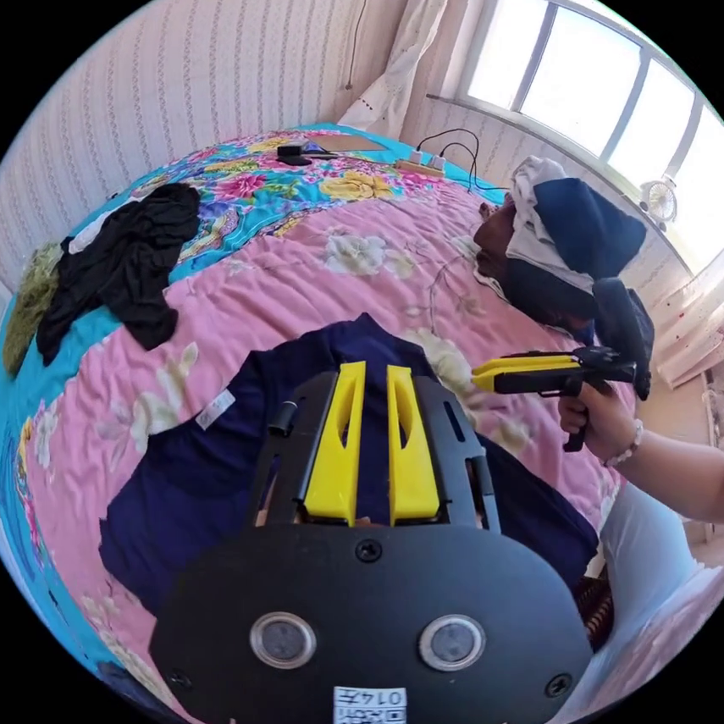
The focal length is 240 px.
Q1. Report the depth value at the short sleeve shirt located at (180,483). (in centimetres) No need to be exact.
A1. 22

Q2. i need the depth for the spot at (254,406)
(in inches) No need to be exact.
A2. 11

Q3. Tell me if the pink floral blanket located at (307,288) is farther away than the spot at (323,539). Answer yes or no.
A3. Yes.

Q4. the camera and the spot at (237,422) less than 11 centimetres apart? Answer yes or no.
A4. No.

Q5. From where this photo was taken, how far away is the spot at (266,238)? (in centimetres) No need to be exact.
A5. 44

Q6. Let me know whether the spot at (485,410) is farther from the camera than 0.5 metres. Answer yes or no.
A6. No.

